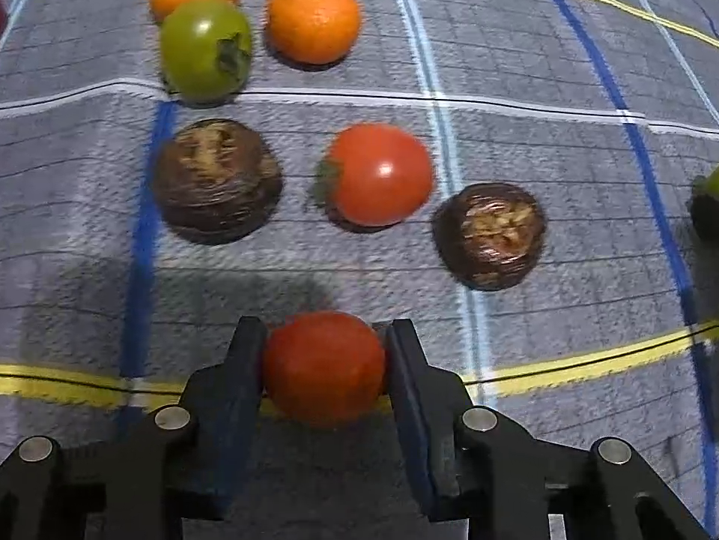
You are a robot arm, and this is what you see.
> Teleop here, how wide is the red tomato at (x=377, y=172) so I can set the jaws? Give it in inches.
1.3in
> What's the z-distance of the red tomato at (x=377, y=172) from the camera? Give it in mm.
129mm
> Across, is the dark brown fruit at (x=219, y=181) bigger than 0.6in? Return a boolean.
true
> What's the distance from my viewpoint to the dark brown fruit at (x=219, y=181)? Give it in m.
0.124m
